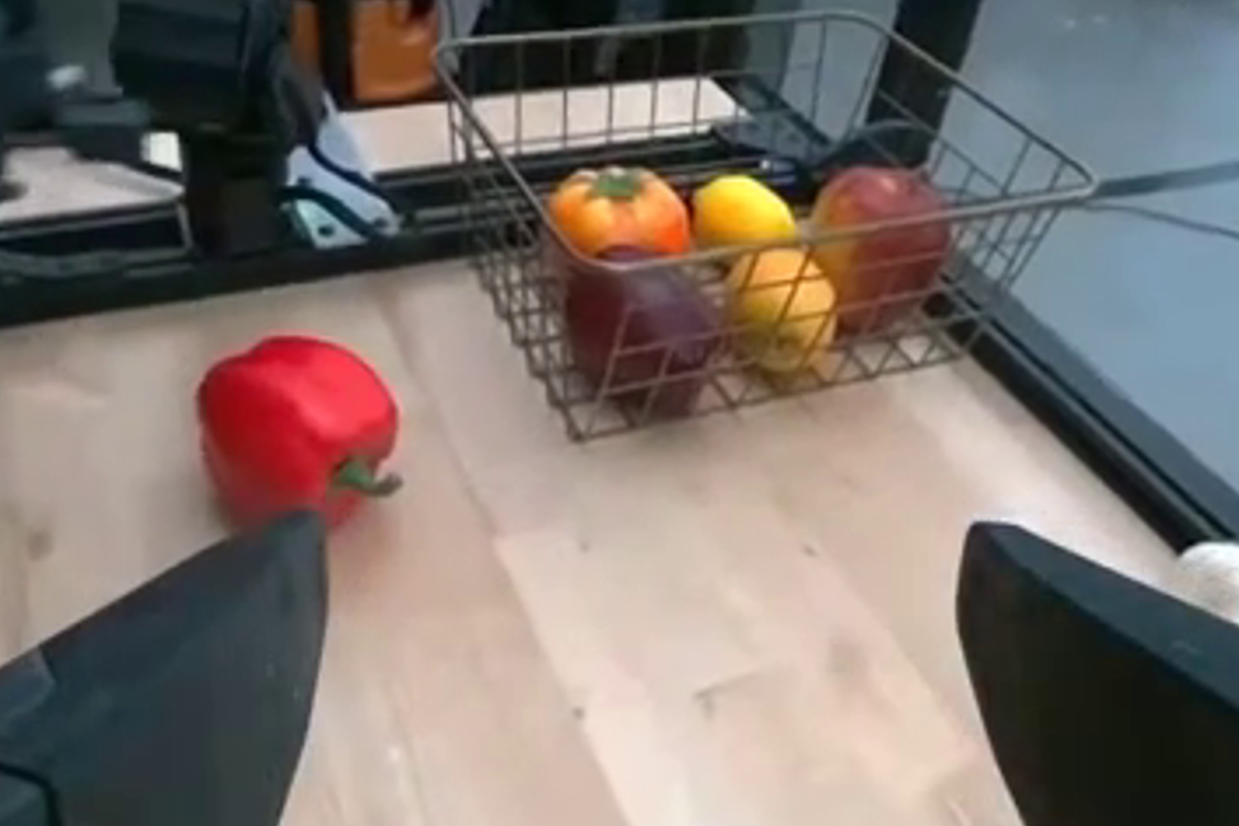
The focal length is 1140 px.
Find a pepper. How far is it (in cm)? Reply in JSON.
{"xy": [299, 407], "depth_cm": 45.3}
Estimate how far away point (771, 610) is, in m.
0.480
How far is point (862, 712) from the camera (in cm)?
44.3
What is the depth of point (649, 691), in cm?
44.3
